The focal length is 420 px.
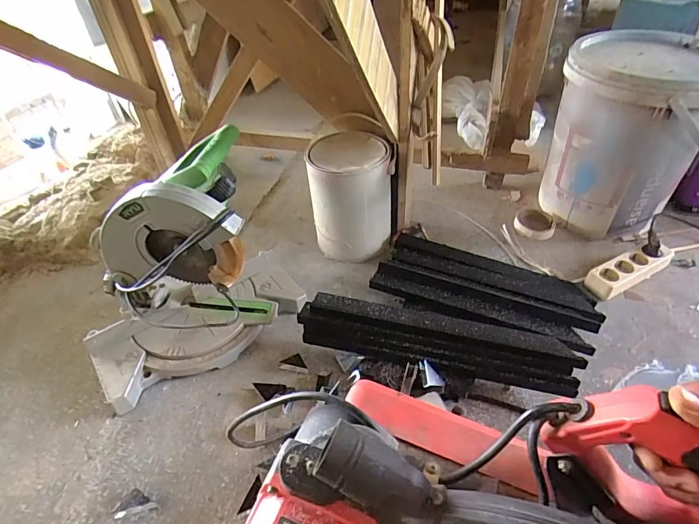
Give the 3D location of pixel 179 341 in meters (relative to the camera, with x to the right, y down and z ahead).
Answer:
(-0.297, 0.139, 0.749)

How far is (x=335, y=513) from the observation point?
33.2 centimetres

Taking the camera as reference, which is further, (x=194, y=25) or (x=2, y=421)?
(x=194, y=25)

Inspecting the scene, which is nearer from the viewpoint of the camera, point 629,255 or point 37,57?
point 37,57

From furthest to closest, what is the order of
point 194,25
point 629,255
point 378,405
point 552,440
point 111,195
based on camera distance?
point 194,25
point 111,195
point 629,255
point 378,405
point 552,440

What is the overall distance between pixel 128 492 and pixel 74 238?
0.58 m

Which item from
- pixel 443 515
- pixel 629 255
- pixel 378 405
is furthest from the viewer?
pixel 629 255

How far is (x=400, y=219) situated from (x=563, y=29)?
861 mm

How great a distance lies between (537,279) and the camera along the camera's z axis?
2.693 ft

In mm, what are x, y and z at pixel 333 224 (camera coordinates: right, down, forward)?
(-34, -78, 876)

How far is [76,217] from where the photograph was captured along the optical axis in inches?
38.11

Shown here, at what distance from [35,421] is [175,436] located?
231mm

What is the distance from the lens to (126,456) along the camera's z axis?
2.132 ft

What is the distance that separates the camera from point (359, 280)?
2.922 feet

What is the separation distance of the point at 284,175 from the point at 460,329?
73.9 centimetres

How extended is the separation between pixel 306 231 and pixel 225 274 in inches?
13.33

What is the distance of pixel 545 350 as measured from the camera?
0.64 m

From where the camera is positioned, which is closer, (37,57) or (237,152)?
(37,57)

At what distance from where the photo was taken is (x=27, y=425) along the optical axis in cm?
69.0

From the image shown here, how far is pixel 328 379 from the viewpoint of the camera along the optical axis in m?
0.71

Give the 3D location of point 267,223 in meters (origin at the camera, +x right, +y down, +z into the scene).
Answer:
(-0.206, -0.098, 1.063)

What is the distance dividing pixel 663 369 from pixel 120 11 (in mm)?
1111

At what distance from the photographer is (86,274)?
0.94 meters
